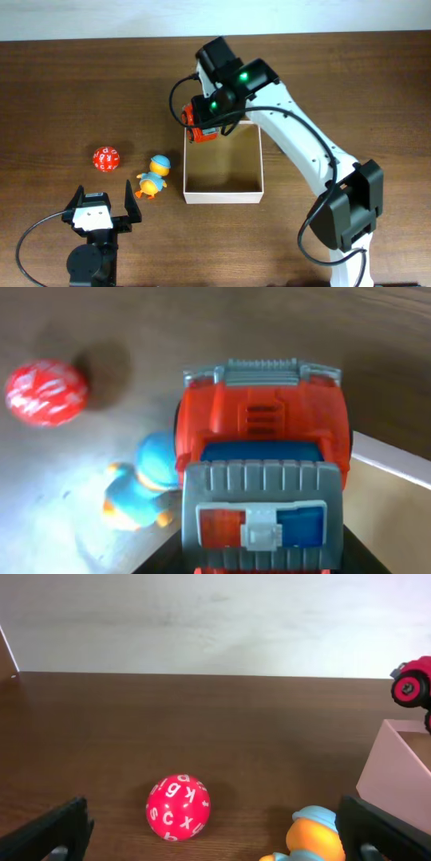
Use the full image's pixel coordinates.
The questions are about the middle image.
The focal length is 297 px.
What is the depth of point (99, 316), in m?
0.297
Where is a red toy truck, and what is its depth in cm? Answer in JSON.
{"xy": [261, 444], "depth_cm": 8.6}
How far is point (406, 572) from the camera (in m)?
0.239
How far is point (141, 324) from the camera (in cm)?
28.4
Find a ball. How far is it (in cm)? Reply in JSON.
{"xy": [46, 393], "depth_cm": 26.2}
